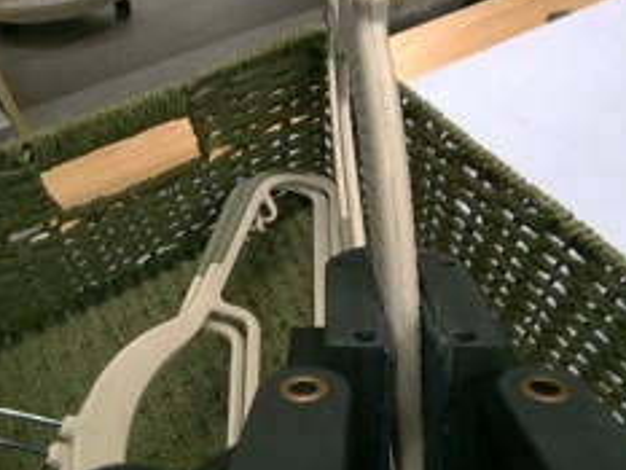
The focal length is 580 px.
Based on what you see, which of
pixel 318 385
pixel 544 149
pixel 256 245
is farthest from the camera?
pixel 544 149

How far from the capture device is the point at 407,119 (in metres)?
0.30

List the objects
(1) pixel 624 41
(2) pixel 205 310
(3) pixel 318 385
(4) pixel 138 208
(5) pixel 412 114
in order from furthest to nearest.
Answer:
(1) pixel 624 41
(4) pixel 138 208
(5) pixel 412 114
(2) pixel 205 310
(3) pixel 318 385

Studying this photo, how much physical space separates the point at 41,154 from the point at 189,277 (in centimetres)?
11.4

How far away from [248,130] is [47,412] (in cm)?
18.9

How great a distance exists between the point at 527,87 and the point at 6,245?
41.3cm

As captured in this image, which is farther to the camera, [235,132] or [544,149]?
[544,149]

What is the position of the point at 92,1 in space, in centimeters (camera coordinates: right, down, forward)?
(-62.3, -66.2, 169.0)

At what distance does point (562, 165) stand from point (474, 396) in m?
0.39

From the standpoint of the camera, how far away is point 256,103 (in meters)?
0.34

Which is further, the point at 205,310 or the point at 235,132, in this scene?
the point at 235,132

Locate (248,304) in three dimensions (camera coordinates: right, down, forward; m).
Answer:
(-0.038, 0.041, 0.342)

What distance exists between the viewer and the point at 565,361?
0.26 m

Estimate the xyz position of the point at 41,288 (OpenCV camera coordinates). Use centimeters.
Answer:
(-15.1, 3.0, 32.6)

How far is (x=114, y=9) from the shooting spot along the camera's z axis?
1816 mm

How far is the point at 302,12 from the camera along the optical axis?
180.1 cm

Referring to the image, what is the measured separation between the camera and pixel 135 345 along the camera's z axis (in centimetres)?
24.3

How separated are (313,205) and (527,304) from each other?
16.5cm

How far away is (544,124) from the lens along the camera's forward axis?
46.0cm

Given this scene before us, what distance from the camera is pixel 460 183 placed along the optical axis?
279mm

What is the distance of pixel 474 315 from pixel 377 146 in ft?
0.10

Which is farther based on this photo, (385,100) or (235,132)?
(235,132)

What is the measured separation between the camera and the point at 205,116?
0.32 meters
